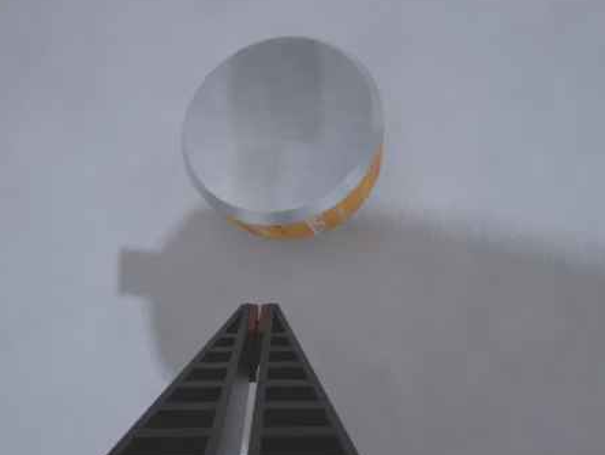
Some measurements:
[request] Of the can seen at column 286, row 137 and point column 104, row 372, which is a longer way from the camera? Answer in a sentence.
[reply] Looking at the can seen at column 286, row 137 and point column 104, row 372, the one further back is point column 104, row 372.
[request] Looking at this photo, what's the depth of point column 174, row 316? Answer in a sentence.
[reply] The distance between the lens and point column 174, row 316 is 179 millimetres.
[request] the depth at point column 282, row 152? Answer in a sentence.
[reply] Measured from the camera, point column 282, row 152 is 151 millimetres away.
[request] Depth check: which is nearer the camera, point column 178, row 283 or point column 333, row 215? Answer in a sentence.
[reply] Between point column 178, row 283 and point column 333, row 215, the one more in the foreground is point column 333, row 215.
[request] How long would a straight line from the can seen at column 286, row 137 to point column 104, row 372 be? Answer in a sentence.
[reply] From the can seen at column 286, row 137 to point column 104, row 372 it is 137 millimetres.
[request] I want to know how far point column 430, row 316 is from the camera. Answer in a sentence.
[reply] The distance from the camera to point column 430, row 316 is 159 millimetres.
[request] what is distance between point column 174, row 316 and point column 178, row 283
Answer in a sentence.
[reply] The distance from point column 174, row 316 to point column 178, row 283 is 15 millimetres.
[request] Can you tell how far point column 511, row 320 is from the camera? Answer in a sentence.
[reply] The camera is separated from point column 511, row 320 by 154 millimetres.
